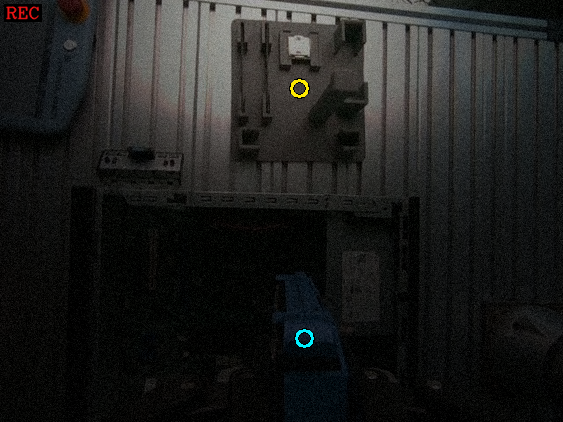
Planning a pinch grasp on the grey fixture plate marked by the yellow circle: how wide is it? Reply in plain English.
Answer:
From the image, the width of the grey fixture plate marked by the yellow circle is estimated at 20.5 centimeters.
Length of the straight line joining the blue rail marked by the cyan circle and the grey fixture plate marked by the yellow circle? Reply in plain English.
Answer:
As the crow flies, the blue rail marked by the cyan circle to the grey fixture plate marked by the yellow circle is 48.5 centimeters.
